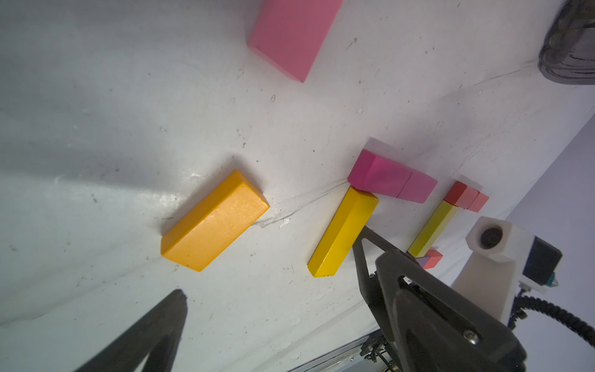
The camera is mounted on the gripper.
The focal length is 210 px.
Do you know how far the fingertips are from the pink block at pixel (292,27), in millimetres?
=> 115 millimetres.
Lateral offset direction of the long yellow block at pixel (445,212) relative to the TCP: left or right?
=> Right.
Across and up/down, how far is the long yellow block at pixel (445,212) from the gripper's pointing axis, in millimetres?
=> 214 millimetres right and 78 millimetres down.
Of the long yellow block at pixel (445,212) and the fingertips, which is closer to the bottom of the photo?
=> The fingertips.
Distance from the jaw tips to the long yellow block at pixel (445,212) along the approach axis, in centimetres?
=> 18.1 centimetres.
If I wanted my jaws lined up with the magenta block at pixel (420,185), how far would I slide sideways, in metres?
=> 0.129 metres right.
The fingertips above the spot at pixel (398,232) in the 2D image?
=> No.
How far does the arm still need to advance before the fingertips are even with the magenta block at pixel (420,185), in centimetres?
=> 12.4 centimetres.
